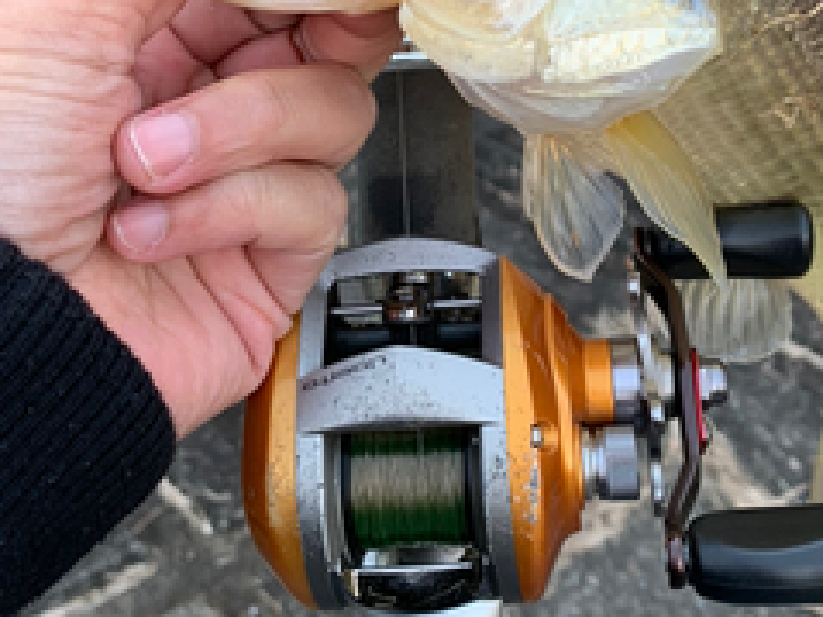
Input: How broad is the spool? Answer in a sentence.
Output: I'd say 0.9 in.
